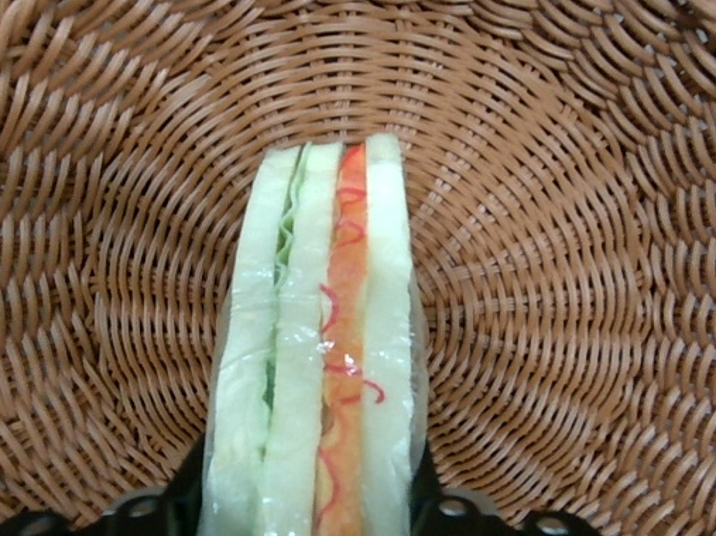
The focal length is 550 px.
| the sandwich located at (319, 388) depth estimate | 5.2 inches. |
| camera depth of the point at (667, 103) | 6.9 inches. |
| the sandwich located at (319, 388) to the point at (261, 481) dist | 1.0 inches. |
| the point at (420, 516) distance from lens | 4.5 inches. |
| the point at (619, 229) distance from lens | 8.0 inches. |
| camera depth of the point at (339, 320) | 5.5 inches. |
